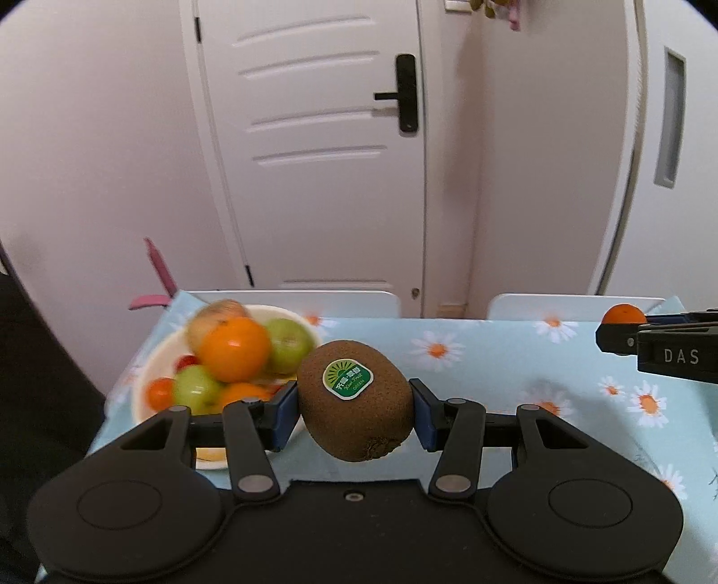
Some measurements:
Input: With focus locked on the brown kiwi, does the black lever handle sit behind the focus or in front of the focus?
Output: behind the focus
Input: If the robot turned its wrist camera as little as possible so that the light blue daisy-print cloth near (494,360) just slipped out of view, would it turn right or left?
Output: left
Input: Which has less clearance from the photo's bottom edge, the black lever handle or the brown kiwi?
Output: the brown kiwi
